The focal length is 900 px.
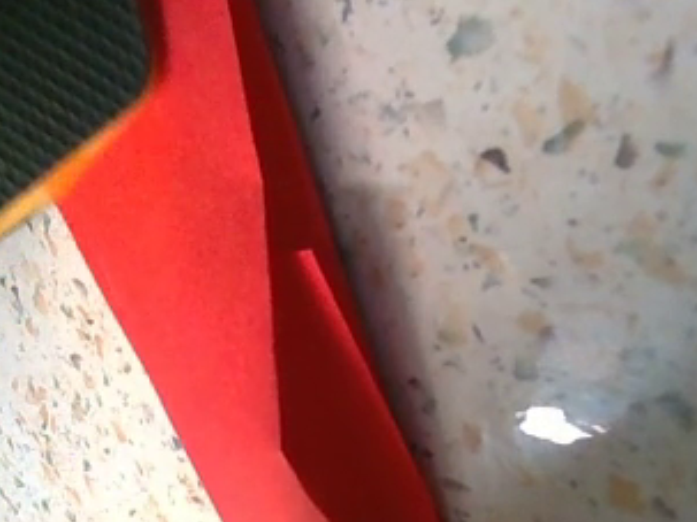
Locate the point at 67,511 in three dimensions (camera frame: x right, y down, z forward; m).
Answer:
(-0.044, 0.039, 0.136)

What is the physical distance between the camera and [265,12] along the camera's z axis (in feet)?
0.25

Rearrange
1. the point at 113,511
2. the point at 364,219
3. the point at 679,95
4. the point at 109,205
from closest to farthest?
the point at 679,95, the point at 364,219, the point at 109,205, the point at 113,511

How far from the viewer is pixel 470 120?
6.4 centimetres

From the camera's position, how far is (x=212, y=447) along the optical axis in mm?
95

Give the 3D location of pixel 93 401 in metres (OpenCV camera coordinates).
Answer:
(-0.034, 0.019, 0.119)

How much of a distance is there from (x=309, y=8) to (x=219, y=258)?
0.02 m

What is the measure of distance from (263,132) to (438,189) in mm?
17

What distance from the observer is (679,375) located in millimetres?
57

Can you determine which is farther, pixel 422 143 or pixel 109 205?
pixel 109 205

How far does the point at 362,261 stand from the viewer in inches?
2.97

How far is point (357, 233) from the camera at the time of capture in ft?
0.25

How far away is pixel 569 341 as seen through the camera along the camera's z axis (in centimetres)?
6.2

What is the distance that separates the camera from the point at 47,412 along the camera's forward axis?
0.13 meters

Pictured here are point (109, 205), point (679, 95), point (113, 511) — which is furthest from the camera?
point (113, 511)

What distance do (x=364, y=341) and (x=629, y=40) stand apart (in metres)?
0.03

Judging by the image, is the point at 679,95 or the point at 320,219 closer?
the point at 679,95

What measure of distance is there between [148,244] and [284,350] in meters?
0.02

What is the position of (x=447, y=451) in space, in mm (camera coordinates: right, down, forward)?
(8, 16, 73)

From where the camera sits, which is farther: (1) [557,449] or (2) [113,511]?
(2) [113,511]

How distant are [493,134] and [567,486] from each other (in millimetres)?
26

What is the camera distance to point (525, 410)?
0.217ft

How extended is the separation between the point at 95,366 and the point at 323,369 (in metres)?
0.05
